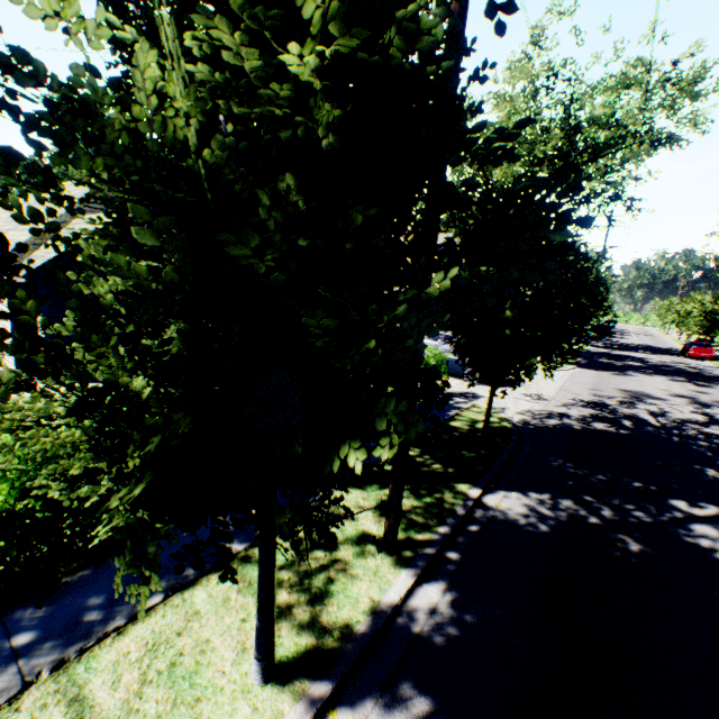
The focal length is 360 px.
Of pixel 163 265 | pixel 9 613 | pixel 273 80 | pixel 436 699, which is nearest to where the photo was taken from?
pixel 273 80

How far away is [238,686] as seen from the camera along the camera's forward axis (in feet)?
11.1

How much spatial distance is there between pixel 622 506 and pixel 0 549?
9.82 meters

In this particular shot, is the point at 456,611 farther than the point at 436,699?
Yes

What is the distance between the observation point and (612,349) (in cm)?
3506

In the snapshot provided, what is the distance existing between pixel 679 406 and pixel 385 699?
18.6 meters

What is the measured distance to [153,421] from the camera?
1814 mm

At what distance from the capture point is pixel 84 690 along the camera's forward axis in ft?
10.6

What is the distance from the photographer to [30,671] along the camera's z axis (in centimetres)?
335

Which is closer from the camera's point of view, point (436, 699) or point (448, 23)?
point (448, 23)

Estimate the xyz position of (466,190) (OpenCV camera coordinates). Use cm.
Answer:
(62, -98, 207)

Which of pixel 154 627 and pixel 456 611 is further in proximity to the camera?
pixel 456 611

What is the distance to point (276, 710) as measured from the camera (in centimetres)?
323

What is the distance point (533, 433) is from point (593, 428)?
2609 millimetres

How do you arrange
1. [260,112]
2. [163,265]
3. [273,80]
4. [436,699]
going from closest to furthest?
1. [260,112]
2. [273,80]
3. [163,265]
4. [436,699]

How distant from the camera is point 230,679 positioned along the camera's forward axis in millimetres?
3441

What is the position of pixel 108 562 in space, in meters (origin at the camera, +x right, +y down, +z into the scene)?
(-3.24, 2.62, 4.64)

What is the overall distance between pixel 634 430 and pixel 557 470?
546 cm

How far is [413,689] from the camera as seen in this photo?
3617 millimetres

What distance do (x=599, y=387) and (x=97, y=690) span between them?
20664 millimetres

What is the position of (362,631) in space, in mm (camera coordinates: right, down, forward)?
(32, 3058, 4035)

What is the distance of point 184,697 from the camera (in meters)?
3.26

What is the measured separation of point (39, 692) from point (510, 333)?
856 cm
